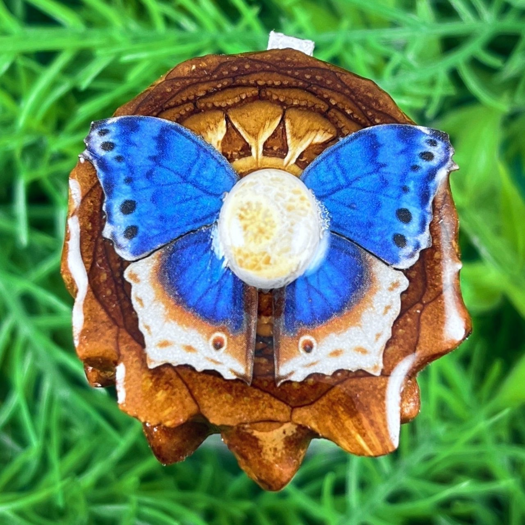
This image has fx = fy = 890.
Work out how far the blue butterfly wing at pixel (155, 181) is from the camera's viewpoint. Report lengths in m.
0.089 m
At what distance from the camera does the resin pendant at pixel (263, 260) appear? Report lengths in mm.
86 mm
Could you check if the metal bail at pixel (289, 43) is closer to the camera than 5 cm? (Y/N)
N
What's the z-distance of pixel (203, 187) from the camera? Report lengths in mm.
90 mm
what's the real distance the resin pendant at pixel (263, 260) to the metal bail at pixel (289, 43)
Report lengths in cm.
3.2 cm
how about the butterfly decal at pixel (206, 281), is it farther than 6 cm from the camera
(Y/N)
Y
